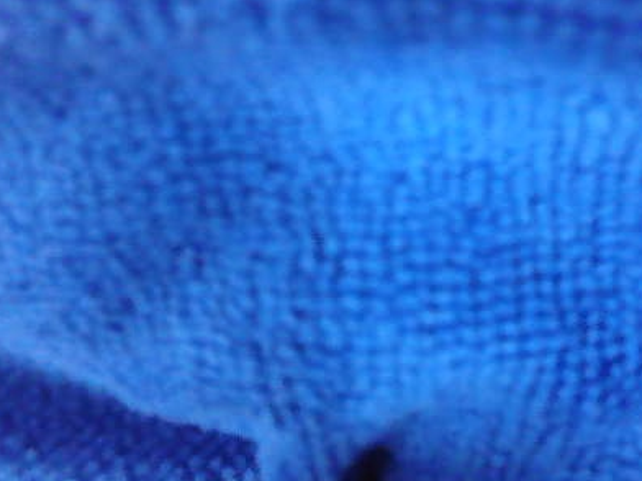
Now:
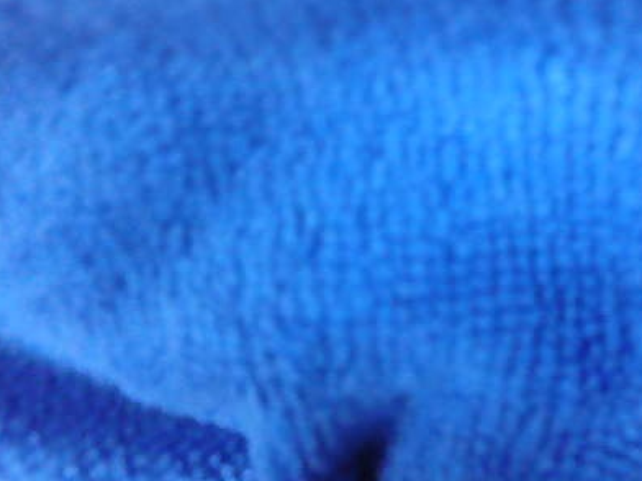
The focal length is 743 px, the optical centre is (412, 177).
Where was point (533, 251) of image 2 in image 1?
moved
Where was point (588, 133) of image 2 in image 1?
moved
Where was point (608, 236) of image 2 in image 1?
moved
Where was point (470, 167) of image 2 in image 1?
moved
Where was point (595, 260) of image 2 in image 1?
moved
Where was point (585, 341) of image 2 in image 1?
moved
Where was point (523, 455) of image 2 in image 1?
moved
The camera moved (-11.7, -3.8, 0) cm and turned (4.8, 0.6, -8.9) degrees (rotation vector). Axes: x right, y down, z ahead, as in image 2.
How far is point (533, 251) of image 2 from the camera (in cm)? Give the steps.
Match in image 1: it moved, so can't triangulate
Estimated depth ≈ 7.9 cm
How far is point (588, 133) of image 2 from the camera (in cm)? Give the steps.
Match in image 1: it moved, so can't triangulate
Estimated depth ≈ 7.5 cm
